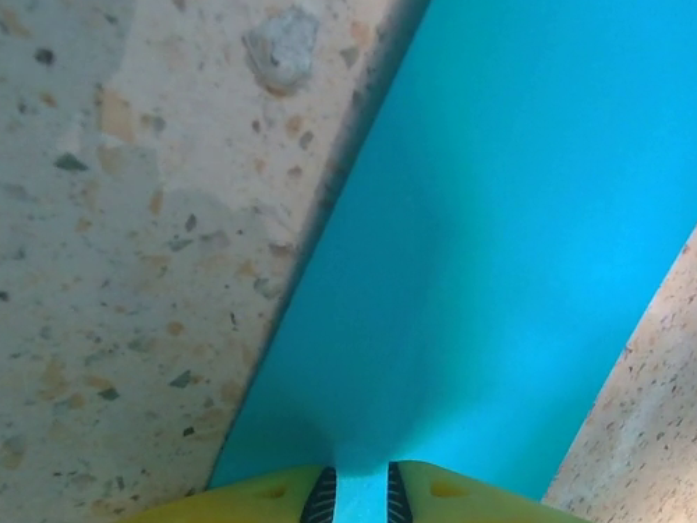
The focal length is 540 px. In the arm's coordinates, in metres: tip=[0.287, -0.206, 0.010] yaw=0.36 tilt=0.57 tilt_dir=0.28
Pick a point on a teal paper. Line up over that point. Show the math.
Teal paper: pixel (577, 96)
Spot straight below the gripper: (350, 479)
Gap right in the image: about 0.042 m
Gap up in the image: about 0.059 m
Image right, in the arm's axes = (cos(yaw), sin(yaw)) = (cos(0.36), sin(0.36)) = (0.936, 0.352)
Image up, in the arm's axes = (-sin(yaw), cos(yaw)) = (-0.352, 0.936)
Move = gap right * image right + gap up * image up = 0.042 * (0.936, 0.352) + 0.059 * (-0.352, 0.936) = (0.019, 0.070) m
New position = tip + move = (0.287, -0.206) + (0.019, 0.070) = (0.306, -0.136) m
Length of the move = sqrt(0.019^2 + 0.070^2) = 0.073 m
Lined up to begin with (within 0.02 m)? 0.073 >= 0.02, so no
